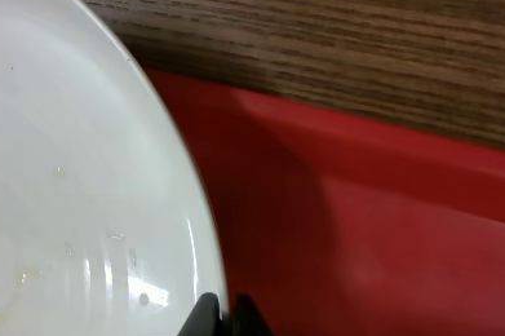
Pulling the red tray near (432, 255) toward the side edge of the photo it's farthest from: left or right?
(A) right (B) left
(B) left
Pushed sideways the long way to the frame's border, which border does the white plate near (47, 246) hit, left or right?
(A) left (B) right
(B) right
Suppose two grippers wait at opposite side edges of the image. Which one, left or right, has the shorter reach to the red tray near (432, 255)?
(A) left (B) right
(B) right
